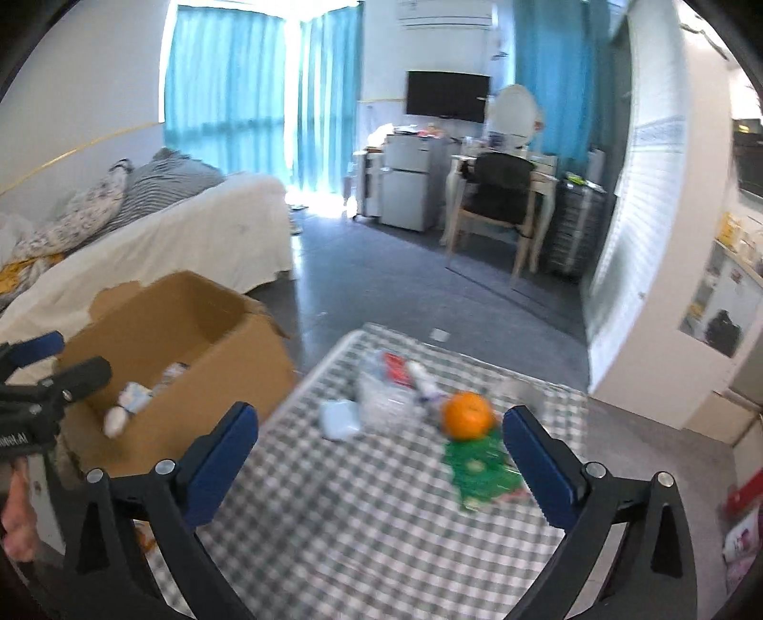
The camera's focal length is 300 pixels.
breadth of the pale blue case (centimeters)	4.5
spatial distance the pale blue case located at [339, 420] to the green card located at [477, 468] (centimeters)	15.9
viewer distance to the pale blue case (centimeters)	31.3
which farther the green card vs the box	box
